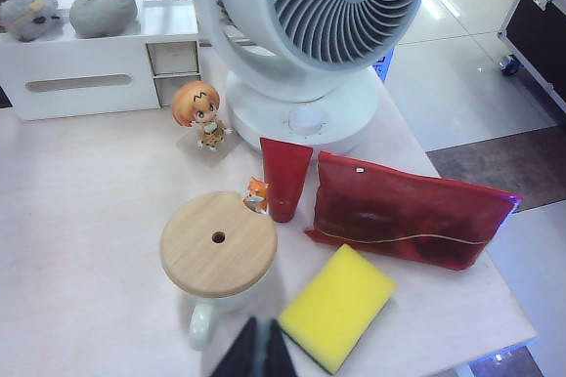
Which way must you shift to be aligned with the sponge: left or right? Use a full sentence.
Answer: For alignment with the sponge, the direction of travel is right.
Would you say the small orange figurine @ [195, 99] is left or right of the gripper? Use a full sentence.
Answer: Aligning the TCP with the small orange figurine @ [195, 99] requires a shift to the left.
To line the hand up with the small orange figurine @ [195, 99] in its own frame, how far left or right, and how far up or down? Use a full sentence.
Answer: In gripper coordinates, pointing the fingers straight at the small orange figurine @ [195, 99] calls for a shift of 4.7 inches to the left and 4.7 inches down.
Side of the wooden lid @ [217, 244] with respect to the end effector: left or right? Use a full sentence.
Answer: Relative to my fingers, the wooden lid @ [217, 244] is on my left.
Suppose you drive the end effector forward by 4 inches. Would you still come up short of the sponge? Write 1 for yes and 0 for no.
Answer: 1
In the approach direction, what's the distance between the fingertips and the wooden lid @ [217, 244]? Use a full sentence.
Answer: Ignoring sideways offset, the wooden lid @ [217, 244] is ahead of the fingertips along the gripper's pointing direction by 9.5 inches.
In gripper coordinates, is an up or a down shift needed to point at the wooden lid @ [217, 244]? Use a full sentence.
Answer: For pointing at the wooden lid @ [217, 244], the required vertical shift in the gripper's frame is down.
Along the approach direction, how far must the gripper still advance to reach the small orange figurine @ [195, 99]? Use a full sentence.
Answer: In the pointing direction, the distance still to close between the jaws and the small orange figurine @ [195, 99] is 15.6 inches.
